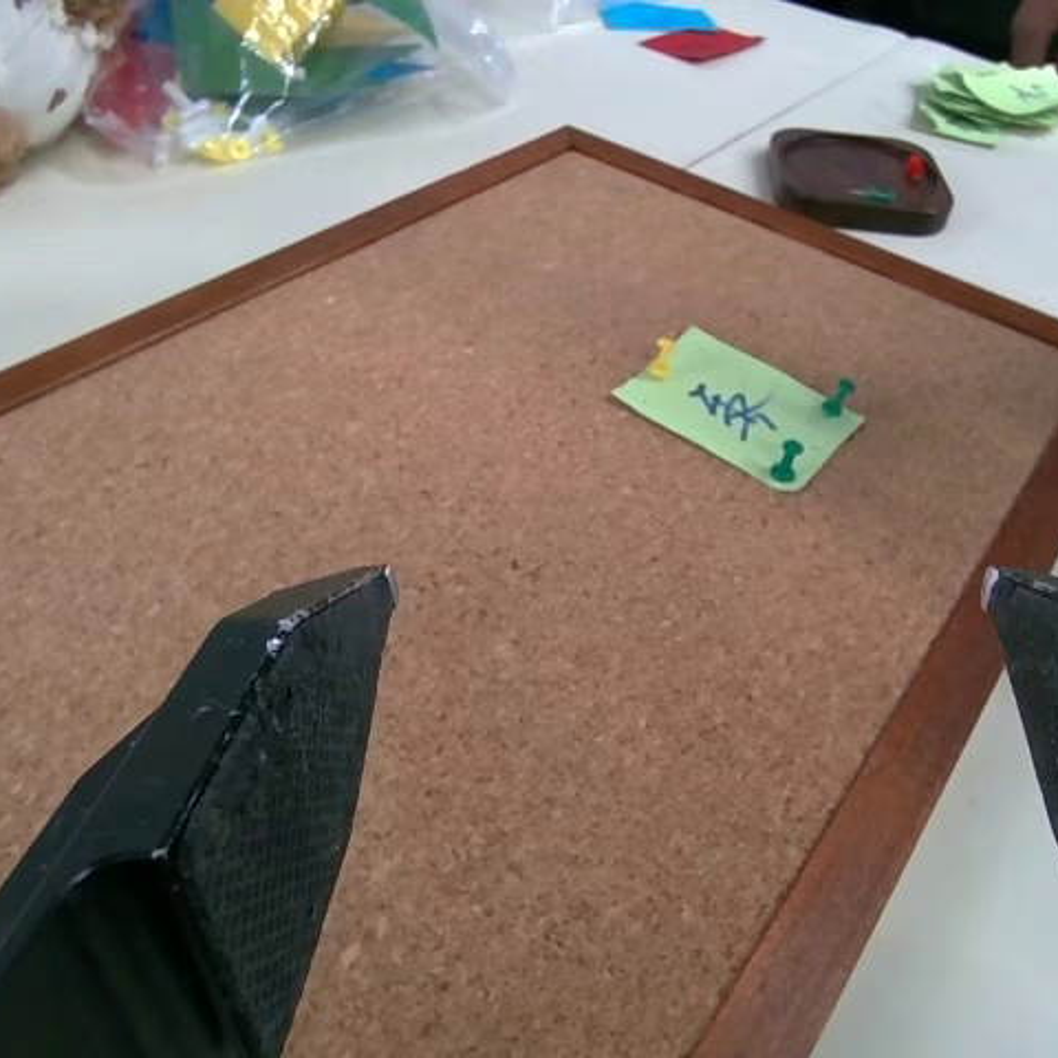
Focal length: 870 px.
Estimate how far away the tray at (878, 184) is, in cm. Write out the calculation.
Actual span ≈ 9.4 cm
Edge pixels: (766, 172), (950, 193)
Span in pixels = √((950 - 766)² + (193 - 172)²) = 185 px
Distance from the camera = focal length × actual span / span in pixels = 870 × 9.4 / 185 = 44.2 cm
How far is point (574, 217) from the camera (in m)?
0.383
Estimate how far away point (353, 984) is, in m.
0.165
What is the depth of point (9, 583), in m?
0.219
